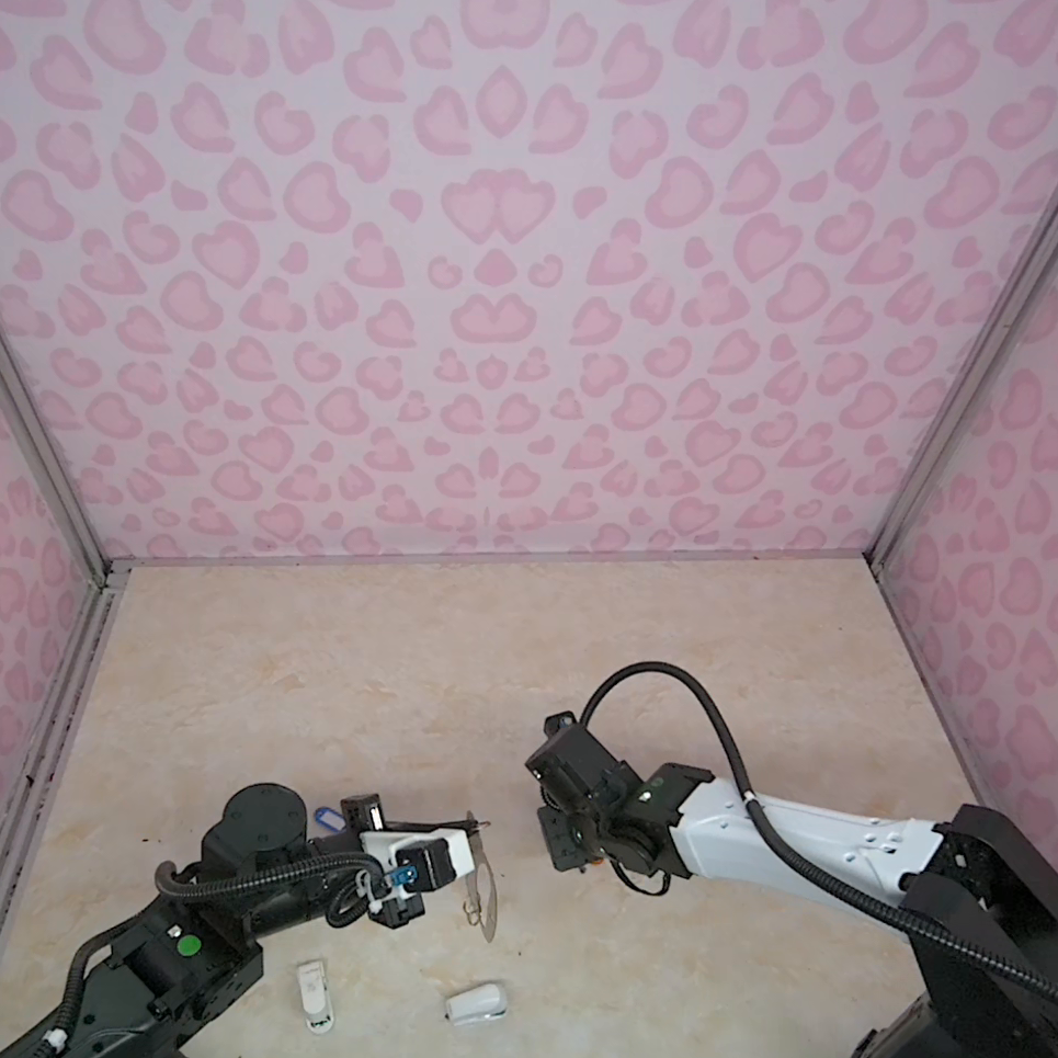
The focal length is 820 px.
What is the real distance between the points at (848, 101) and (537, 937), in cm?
90.3
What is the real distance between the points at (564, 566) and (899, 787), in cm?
52.3
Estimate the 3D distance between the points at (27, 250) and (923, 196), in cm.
96.8
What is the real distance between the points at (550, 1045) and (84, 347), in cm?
94.4
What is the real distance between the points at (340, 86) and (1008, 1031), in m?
0.924
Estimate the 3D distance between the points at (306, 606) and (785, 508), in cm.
71.2
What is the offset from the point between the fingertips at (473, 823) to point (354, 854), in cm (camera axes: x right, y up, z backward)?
-9.3, -0.7, 7.1
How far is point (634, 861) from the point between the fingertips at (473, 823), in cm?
13.6
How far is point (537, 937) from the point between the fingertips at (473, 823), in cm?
25.7
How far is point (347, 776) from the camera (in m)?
1.005
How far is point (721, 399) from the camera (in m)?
1.059
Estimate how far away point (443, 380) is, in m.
1.036
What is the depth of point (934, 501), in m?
1.130
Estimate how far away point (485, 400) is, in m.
1.056
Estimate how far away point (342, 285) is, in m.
0.945
